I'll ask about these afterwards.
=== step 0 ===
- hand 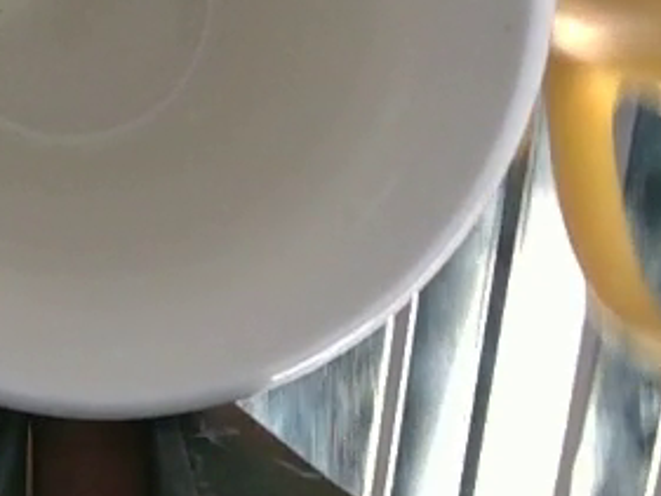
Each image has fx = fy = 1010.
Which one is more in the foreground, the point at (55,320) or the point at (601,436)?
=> point at (55,320)
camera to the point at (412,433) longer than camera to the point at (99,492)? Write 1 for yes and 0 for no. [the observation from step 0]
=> 1
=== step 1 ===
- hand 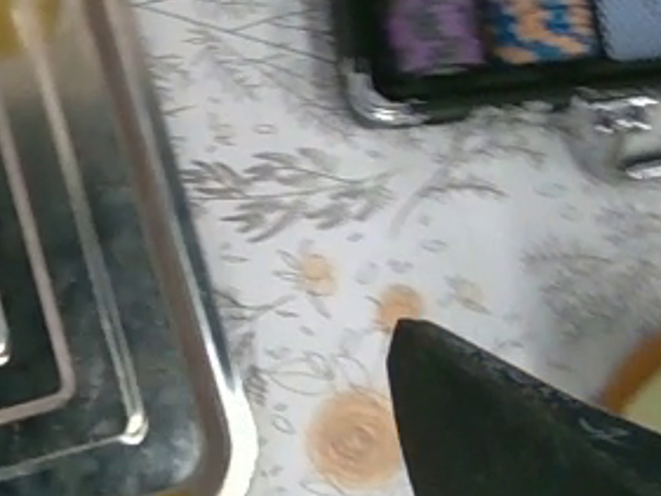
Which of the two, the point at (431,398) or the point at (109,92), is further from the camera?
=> point at (109,92)
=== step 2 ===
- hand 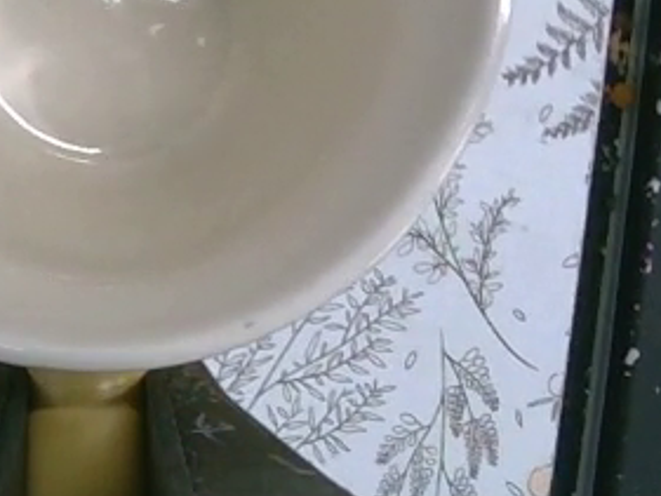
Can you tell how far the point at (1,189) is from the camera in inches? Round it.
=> 5
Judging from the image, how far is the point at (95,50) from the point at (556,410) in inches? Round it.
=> 8
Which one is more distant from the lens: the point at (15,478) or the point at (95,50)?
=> point at (95,50)
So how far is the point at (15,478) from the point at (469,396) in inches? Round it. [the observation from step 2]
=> 9
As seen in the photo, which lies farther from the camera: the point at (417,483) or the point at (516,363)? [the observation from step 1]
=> point at (516,363)
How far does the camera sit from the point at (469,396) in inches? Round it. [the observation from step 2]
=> 12
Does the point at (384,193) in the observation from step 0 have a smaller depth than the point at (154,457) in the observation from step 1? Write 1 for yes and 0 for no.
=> 1
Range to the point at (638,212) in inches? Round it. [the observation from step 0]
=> 9
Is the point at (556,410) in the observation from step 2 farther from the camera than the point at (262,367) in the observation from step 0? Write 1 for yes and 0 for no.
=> 1
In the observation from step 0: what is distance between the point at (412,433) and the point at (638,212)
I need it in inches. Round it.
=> 3
